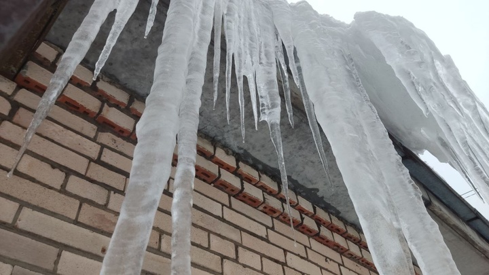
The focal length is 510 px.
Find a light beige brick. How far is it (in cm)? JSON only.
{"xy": [62, 231], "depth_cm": 114.1}
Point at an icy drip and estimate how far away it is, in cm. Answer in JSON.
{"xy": [403, 191], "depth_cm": 104.4}
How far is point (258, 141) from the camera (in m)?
1.680
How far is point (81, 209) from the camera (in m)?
1.208
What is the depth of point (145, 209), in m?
0.710
